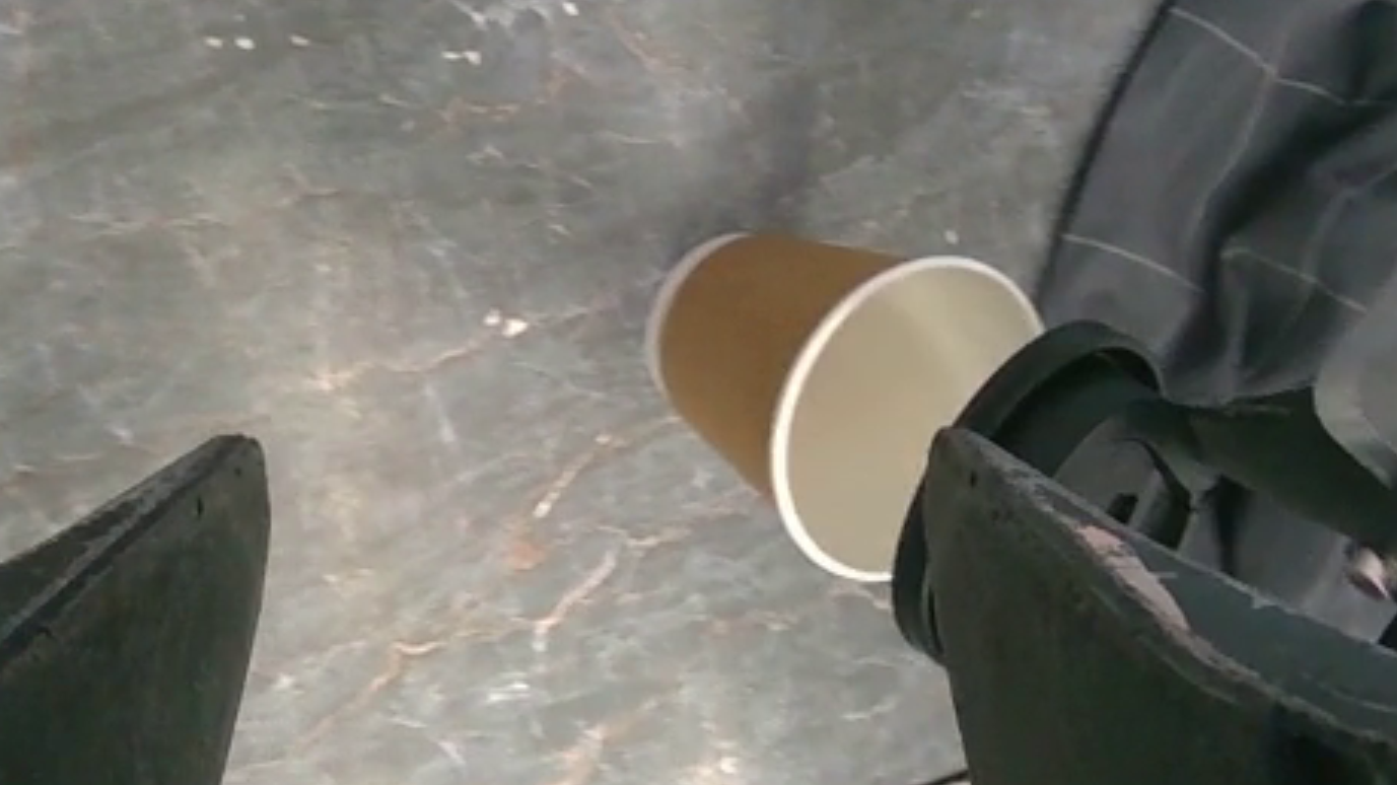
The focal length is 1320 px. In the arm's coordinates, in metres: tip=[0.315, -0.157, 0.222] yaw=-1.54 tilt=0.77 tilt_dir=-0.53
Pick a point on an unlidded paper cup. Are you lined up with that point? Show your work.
Unlidded paper cup: at (826, 342)
Where the gripper would land if lowered straight down: (212, 187)
Offset right in the picture ~ 0.124 m
Offset up in the picture ~ -0.034 m
Picture right, in the arm's axes = (cos(yaw), sin(yaw)) = (cos(-1.54), sin(-1.54)) = (0.031, -1.000)
Picture up, in the arm's axes = (-sin(yaw), cos(yaw)) = (1.000, 0.031)
Move = offset right * picture right + offset up * picture up = 0.124 * (0.031, -1.000) + (-0.034) * (1.000, 0.031) = (-0.030, -0.125) m
Target = tip + move = (0.315, -0.157) + (-0.030, -0.125) = (0.285, -0.282) m
Distance to move = sqrt((-0.030)**2 + (-0.125)**2) = 0.129 m
Lined up (within 0.02 m)? 0.129 >= 0.02, so no
